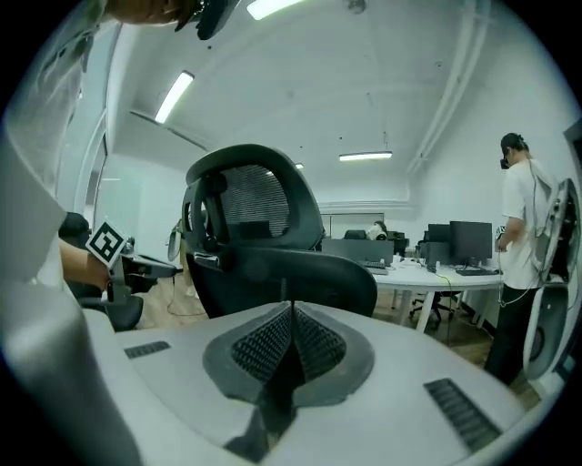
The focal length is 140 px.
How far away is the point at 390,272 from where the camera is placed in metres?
0.970

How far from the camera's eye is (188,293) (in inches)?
71.30

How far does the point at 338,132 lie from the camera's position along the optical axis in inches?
108.69

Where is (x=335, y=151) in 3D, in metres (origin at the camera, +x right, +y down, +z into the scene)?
(1.237, -2.336, 3.520)

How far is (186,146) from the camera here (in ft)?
9.412

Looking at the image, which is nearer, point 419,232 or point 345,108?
point 345,108

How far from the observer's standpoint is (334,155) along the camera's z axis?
3.680 metres

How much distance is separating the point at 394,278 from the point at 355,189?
12.329 feet

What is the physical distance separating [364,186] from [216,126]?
439.1 cm

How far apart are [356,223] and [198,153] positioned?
5.402 meters

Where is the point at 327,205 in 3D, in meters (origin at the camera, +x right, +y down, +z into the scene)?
(1.177, -0.905, 4.392)

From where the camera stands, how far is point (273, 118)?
248.9 centimetres

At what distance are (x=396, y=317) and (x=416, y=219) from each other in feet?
10.690

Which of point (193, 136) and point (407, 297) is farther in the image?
point (193, 136)

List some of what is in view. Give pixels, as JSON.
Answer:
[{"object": "chair", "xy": [273, 264]}]

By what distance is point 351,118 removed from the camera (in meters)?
2.278

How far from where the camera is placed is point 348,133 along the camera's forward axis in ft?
8.998

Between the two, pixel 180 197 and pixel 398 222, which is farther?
pixel 398 222
